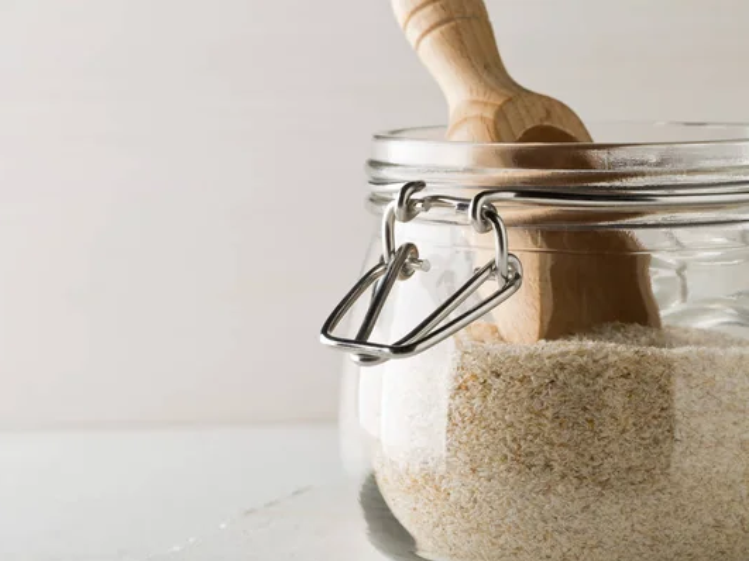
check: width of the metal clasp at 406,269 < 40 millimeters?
yes
